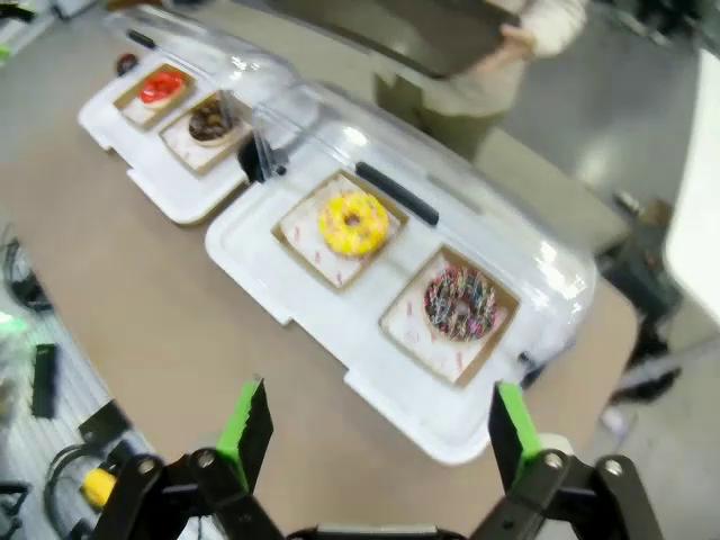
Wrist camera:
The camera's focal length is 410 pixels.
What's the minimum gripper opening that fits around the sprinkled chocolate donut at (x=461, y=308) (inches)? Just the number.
3.8
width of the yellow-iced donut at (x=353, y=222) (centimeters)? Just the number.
8.9
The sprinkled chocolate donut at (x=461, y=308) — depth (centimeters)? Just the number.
49.3
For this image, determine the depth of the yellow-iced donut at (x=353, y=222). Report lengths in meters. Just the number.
0.563
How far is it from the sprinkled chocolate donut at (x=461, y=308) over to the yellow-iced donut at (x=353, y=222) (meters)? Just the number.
0.191
